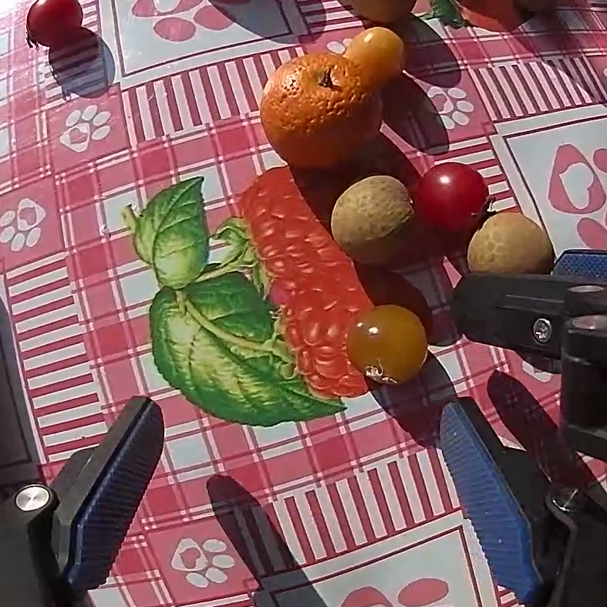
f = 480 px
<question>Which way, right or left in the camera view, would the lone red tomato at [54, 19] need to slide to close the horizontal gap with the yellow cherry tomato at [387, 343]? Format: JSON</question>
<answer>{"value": "right"}</answer>
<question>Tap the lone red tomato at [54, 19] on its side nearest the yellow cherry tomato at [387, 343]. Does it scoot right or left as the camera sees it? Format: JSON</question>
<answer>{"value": "left"}</answer>
